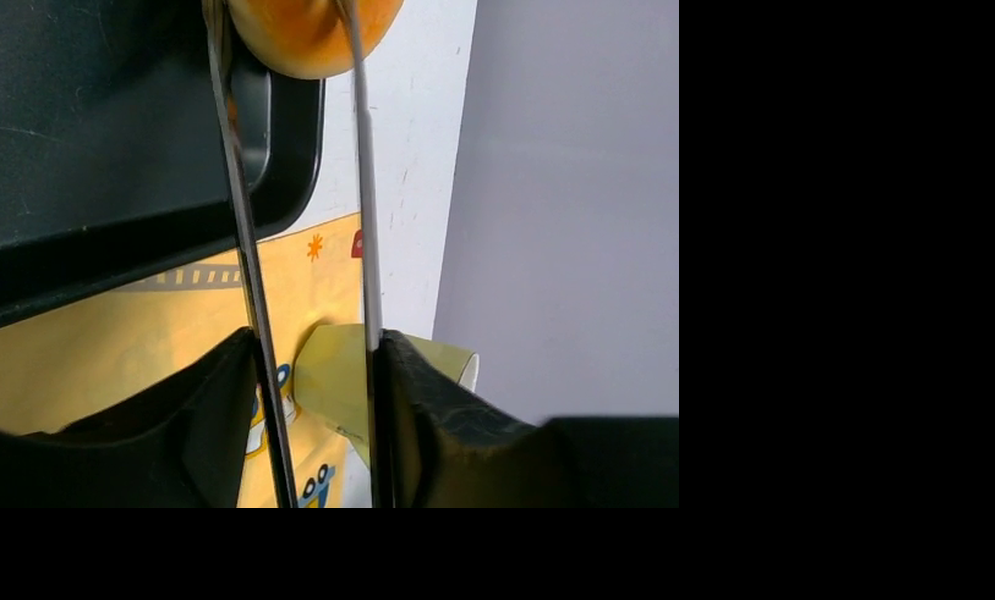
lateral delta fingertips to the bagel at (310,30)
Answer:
left 0.5 centimetres
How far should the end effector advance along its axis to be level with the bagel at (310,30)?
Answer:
11.4 centimetres
